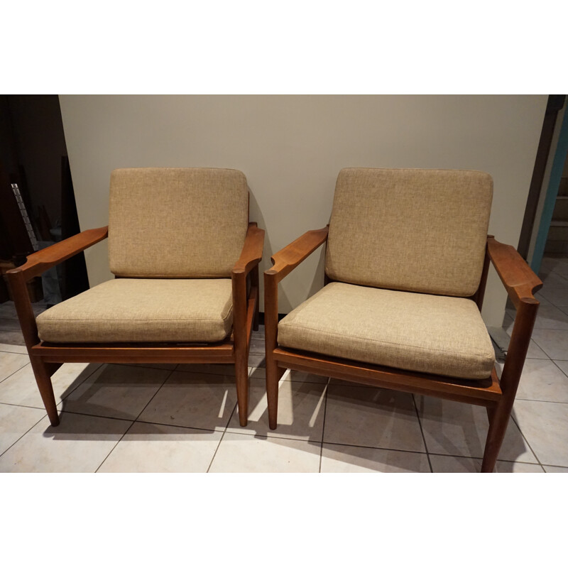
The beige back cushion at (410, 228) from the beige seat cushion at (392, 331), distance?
~0.44 meters
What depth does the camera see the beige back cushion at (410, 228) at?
~1.44 meters
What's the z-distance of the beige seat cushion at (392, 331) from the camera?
~1.14 meters
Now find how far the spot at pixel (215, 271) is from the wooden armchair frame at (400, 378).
~0.75 meters
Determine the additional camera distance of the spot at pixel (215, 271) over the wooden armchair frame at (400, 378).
~0.44 meters
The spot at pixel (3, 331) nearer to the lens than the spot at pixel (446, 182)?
no
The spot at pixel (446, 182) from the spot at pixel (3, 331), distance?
~1.83 meters
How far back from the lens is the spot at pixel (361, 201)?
~1.48 meters
